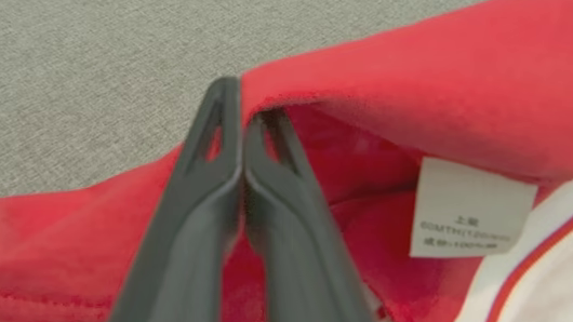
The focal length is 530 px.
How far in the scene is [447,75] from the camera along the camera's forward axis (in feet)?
0.335

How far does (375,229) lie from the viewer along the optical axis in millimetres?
175

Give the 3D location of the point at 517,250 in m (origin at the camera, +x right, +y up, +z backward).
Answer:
(0.071, -0.027, -0.178)

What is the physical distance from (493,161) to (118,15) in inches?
8.30

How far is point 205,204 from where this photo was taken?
0.256ft

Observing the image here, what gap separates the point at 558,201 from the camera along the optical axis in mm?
181

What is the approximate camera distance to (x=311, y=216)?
0.078 m

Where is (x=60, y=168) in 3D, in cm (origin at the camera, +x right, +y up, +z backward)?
(-8.6, -0.3, -19.5)

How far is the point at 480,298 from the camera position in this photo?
171 millimetres

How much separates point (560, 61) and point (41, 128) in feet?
0.591

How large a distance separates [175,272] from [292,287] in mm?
15

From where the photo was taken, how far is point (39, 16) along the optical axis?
253 mm

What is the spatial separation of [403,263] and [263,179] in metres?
0.102

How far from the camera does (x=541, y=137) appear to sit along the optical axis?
0.374 feet

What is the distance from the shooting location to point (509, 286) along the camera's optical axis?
0.175 m

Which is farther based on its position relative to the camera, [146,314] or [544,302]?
[544,302]

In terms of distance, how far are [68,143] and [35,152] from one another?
1.3 centimetres

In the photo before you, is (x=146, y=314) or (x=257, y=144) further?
(x=257, y=144)

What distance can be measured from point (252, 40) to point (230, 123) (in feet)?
0.631

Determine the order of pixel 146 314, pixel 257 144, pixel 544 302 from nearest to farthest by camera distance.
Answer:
pixel 146 314
pixel 257 144
pixel 544 302

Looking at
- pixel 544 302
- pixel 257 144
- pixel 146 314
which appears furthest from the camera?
pixel 544 302

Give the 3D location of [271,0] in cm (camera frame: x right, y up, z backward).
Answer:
(-0.8, 9.5, -30.6)
